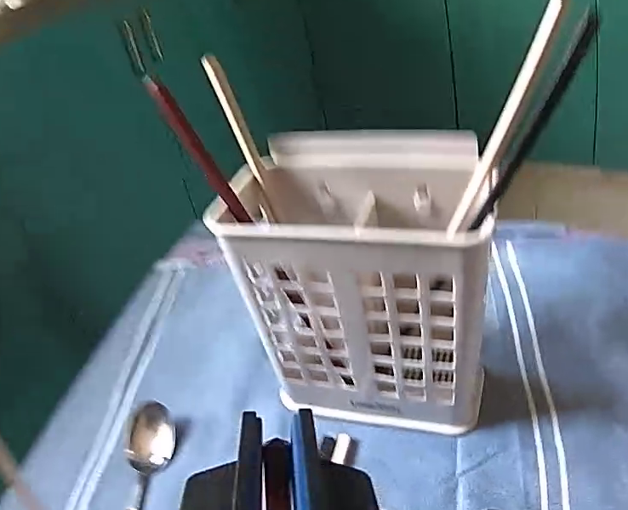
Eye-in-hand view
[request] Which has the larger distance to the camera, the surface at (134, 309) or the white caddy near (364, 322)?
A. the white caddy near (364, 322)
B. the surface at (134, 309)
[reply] B.
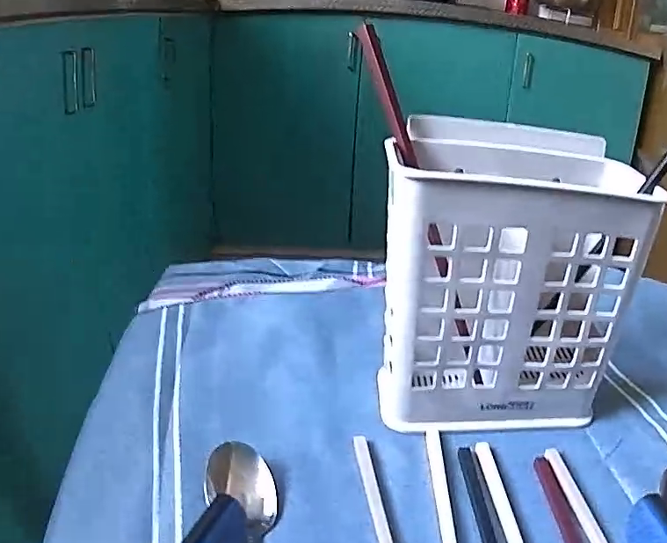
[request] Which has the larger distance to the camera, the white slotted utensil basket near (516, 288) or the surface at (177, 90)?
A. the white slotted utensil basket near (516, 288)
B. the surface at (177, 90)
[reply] B.
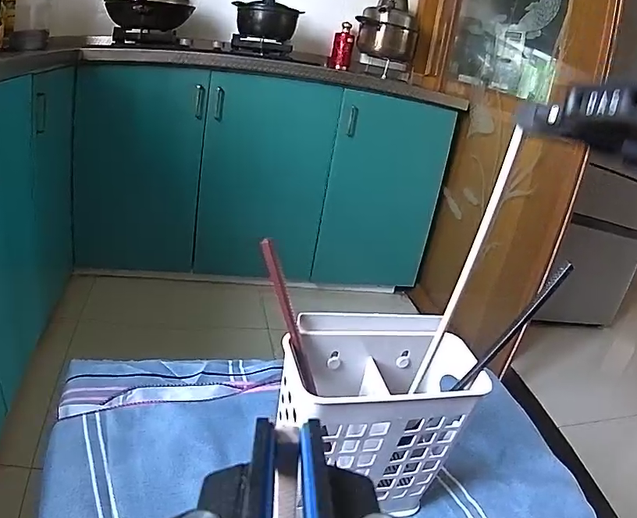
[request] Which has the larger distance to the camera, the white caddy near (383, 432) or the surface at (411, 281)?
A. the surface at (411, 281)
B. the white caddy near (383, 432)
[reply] A.
